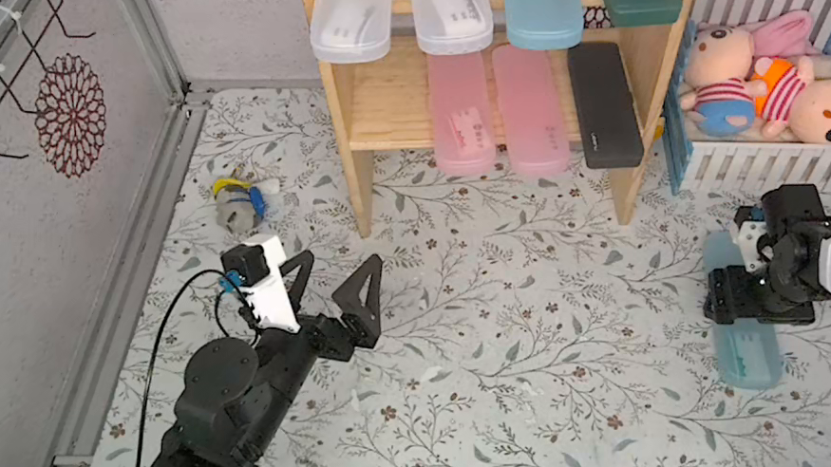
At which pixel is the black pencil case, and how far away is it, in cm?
(608, 116), 89.6 cm
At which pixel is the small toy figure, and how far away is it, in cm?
(239, 207), 101.8 cm
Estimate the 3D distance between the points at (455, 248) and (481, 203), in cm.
8.9
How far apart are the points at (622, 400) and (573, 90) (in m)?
0.399
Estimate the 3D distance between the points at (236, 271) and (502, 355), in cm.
42.5
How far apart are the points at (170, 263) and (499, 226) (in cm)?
47.8
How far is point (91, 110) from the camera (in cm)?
102.8
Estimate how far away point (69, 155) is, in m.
0.976
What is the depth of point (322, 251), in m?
1.032
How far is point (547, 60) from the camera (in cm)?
95.6
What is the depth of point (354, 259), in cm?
102.0
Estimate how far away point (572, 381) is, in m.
0.904
